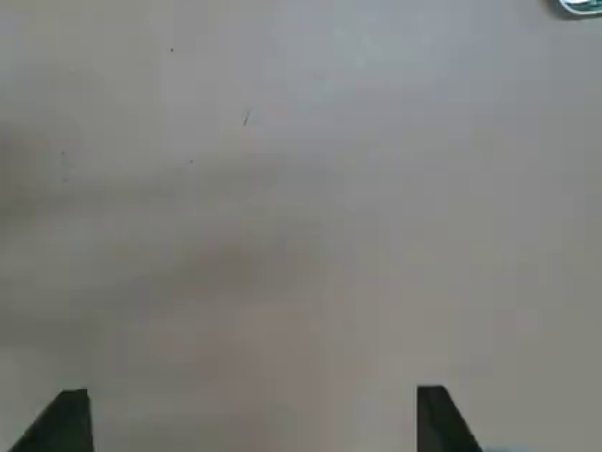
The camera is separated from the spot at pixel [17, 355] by 610 millimeters.
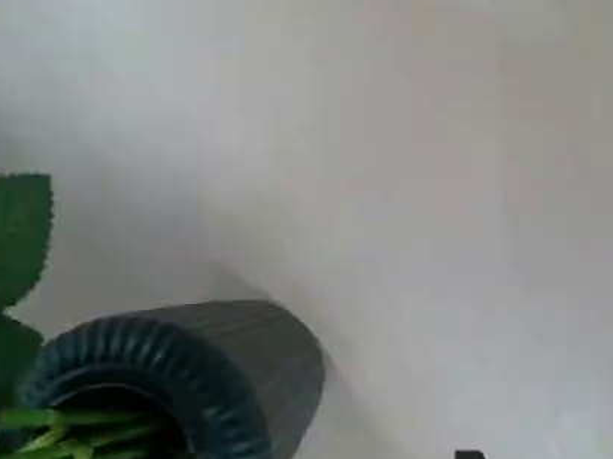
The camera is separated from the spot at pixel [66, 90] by 414 millimeters.
